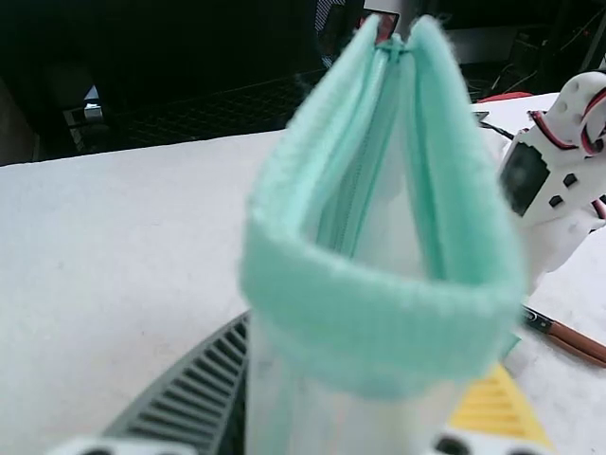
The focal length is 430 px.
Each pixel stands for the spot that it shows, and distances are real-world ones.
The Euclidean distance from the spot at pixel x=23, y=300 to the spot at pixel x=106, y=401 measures 10.7 centimetres.
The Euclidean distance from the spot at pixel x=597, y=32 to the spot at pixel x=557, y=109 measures 176.4 centimetres.
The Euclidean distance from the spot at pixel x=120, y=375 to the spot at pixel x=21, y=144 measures 102.1 centimetres.
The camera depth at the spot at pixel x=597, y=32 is 155.2 centimetres.
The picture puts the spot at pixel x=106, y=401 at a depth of 24.3 centimetres.
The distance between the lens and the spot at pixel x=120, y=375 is 25.5 centimetres.
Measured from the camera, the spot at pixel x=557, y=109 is 21.6 centimetres away.
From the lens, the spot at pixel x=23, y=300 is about 29.4 centimetres away.
